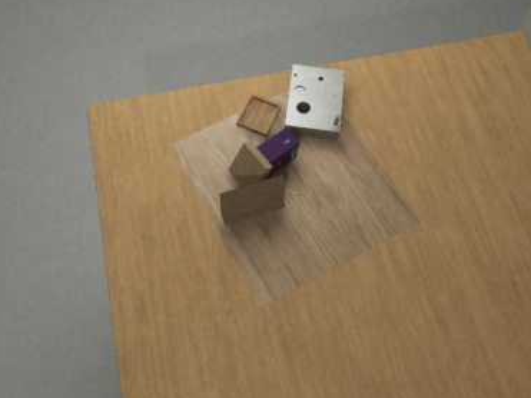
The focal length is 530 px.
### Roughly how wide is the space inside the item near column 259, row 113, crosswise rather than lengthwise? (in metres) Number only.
0.06

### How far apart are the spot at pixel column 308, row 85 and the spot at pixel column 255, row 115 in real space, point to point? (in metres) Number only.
0.14

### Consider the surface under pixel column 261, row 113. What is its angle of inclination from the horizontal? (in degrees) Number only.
0

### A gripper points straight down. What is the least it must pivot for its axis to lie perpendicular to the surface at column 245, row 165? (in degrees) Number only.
61

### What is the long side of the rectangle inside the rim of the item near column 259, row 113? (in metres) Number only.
0.07

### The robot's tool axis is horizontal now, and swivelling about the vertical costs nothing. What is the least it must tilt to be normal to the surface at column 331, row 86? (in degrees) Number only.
89

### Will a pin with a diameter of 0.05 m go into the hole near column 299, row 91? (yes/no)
No

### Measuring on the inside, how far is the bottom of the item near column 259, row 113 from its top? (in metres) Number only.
0.01

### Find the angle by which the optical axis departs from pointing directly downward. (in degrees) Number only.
24

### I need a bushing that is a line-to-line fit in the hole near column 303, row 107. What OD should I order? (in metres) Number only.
0.03

